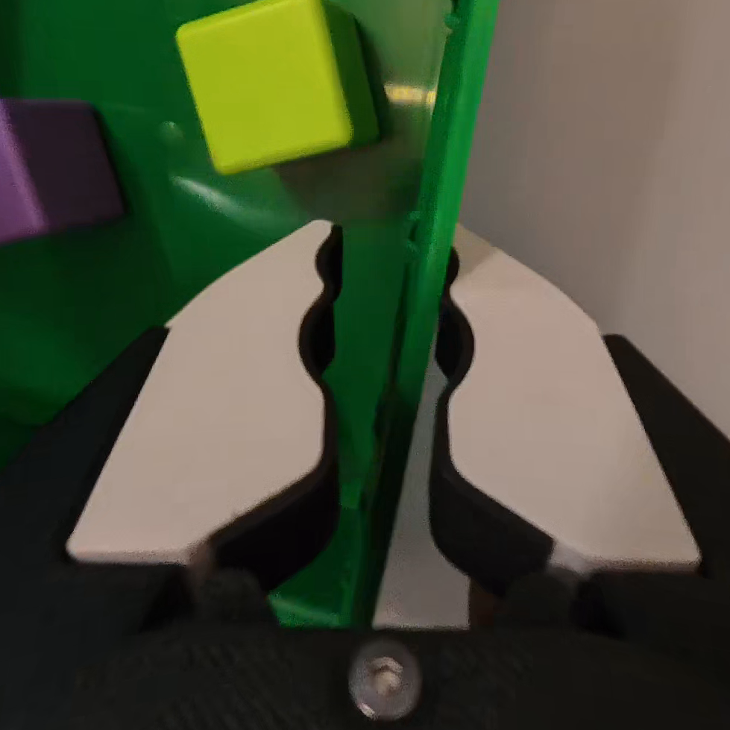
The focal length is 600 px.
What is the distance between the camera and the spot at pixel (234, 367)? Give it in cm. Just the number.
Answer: 9.0
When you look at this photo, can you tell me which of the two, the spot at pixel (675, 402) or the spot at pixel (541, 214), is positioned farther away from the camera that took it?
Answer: spot at pixel (541, 214)
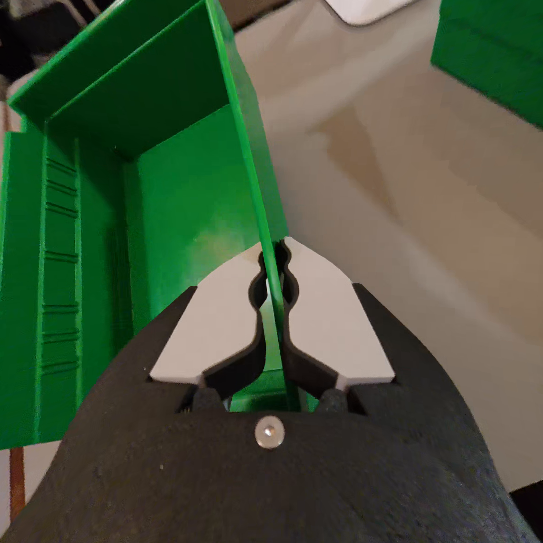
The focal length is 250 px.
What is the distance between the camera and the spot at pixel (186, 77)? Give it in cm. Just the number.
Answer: 21.8
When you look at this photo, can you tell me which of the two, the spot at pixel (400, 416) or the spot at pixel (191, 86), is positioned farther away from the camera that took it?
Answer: spot at pixel (191, 86)
